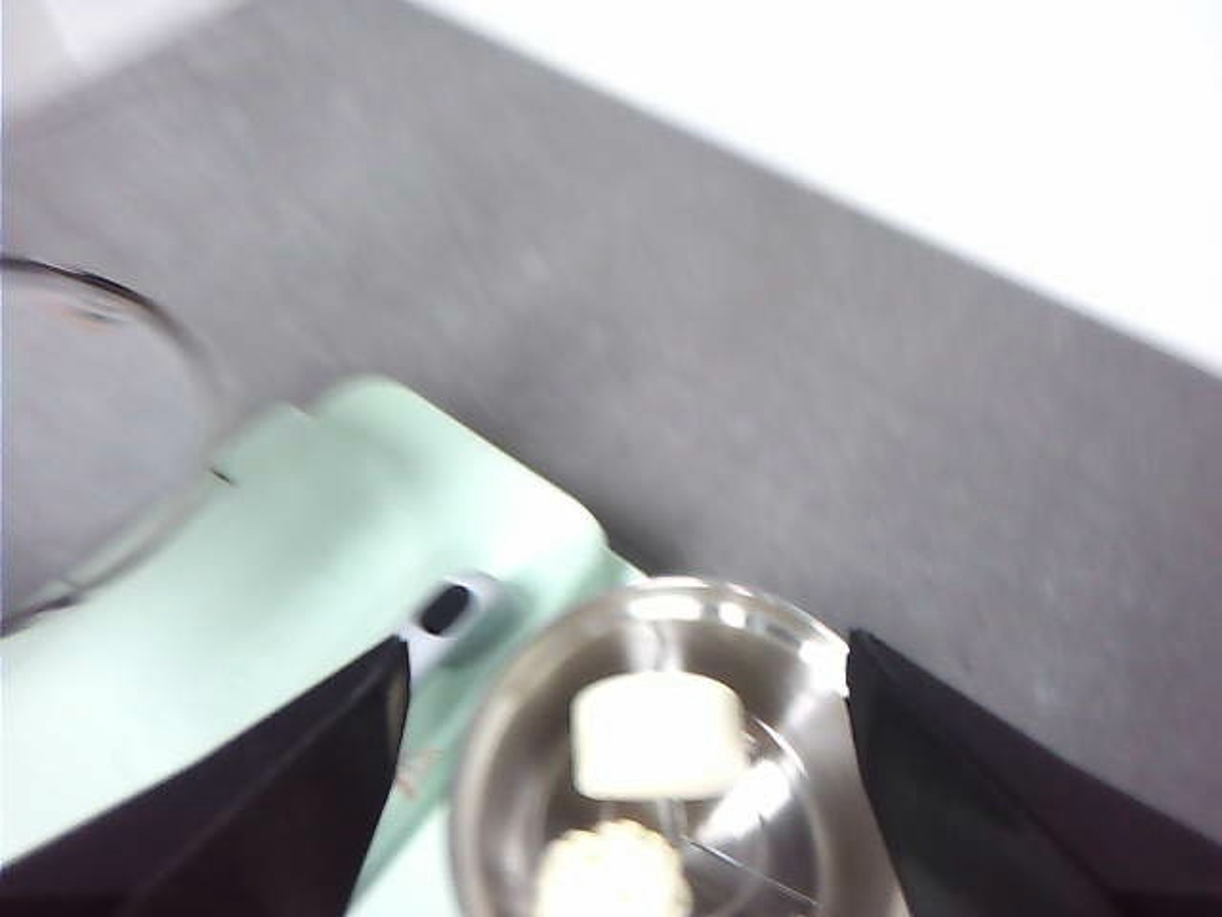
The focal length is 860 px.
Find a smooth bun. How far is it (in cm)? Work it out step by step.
Position in the image: (655, 734)
Edge pixels: (571, 737), (749, 737)
Apparent size = 749 − 571 = 178 px
Physical size ≈ 6.5 cm
Distance = focal length × physical size / apparent size = 860 × 6.5 / 178 = 31.4 cm
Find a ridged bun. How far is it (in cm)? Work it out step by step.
Position in the image: (613, 875)
Edge pixels: (539, 868), (682, 868)
Apparent size = 682 − 539 = 143 px
Physical size ≈ 4.8 cm
Distance = focal length × physical size / apparent size = 860 × 4.8 / 143 = 28.9 cm
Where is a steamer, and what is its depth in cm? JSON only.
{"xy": [800, 648], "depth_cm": 29.7}
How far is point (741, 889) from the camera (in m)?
0.31
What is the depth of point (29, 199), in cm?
62.7
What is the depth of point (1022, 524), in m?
0.50
